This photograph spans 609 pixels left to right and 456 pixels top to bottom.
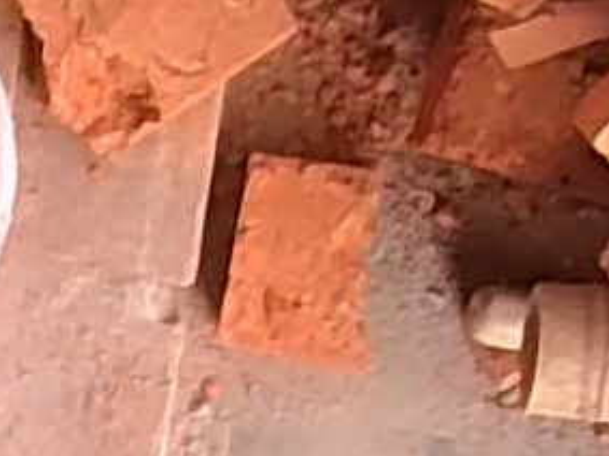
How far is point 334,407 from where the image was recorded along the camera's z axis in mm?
802

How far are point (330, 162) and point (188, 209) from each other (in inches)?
3.46

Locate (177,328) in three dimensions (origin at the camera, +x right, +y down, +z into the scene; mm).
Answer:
(-66, 52, 754)

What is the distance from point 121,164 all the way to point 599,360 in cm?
25.5

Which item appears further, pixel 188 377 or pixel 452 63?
pixel 188 377

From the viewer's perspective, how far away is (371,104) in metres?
0.786

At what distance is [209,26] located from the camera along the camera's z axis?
689mm

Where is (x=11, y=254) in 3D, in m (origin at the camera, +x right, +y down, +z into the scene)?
(-0.150, 0.014, 0.737)

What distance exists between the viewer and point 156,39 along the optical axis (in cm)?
68.1

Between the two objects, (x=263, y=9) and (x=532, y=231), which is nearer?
(x=263, y=9)

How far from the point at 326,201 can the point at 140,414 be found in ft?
0.483

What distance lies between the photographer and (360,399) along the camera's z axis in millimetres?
804

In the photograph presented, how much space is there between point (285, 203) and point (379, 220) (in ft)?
0.225

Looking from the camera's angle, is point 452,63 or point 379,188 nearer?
point 452,63

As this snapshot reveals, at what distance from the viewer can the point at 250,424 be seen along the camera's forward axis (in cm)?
79.8

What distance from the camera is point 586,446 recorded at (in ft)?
2.647

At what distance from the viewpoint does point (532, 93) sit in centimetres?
69.4

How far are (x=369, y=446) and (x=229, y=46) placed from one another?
249mm

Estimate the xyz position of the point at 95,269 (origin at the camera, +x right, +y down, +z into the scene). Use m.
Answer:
(-0.107, 0.022, 0.738)

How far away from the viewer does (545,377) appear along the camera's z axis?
2.108 ft

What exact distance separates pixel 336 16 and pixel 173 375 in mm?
211
